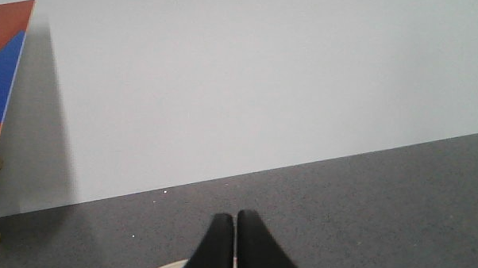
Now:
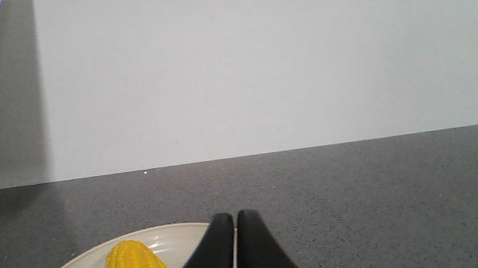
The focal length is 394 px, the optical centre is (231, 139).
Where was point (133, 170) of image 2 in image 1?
[153, 188]
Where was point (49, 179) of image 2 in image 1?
[74, 201]
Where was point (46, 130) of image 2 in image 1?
[69, 155]
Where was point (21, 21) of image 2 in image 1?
[39, 54]
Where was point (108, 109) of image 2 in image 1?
[126, 132]
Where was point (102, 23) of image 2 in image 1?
[116, 52]
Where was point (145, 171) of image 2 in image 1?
[165, 190]
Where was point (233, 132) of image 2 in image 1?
[247, 147]
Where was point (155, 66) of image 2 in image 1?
[169, 89]
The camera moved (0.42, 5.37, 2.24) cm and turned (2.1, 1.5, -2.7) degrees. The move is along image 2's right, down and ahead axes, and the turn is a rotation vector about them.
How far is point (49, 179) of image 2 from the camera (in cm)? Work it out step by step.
Match in image 1: (74, 201)
Lens distortion: small
Corrected for the turn = (74, 201) rotated by (-2.1, -1.5, 2.7) degrees = (58, 209)
Shift in y = 209 - 179 = 30 px
Pixels from centre = 209 - 139 = 70 px
Depth = (focal length · move down - pixels from centre · move ahead) / shift = (394 · 5.37 - 70 · 2.24) / 30 = (2115.78 - 156.8) / 30 = 1958.98 / 30 = 65.3 cm
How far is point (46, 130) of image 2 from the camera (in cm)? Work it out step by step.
Match in image 1: (69, 155)
Lens distortion: small
Corrected for the turn = (69, 155) rotated by (-2.1, -1.5, 2.7) degrees = (56, 162)
Shift in y = 162 - 130 = 32 px
Pixels from centre = 162 - 139 = 23 px
Depth = (focal length · move down - pixels from centre · move ahead) / shift = (394 · 5.37 - 23 · 2.24) / 32 = (2115.78 - 51.52) / 32 = 2064.26 / 32 = 64.5 cm
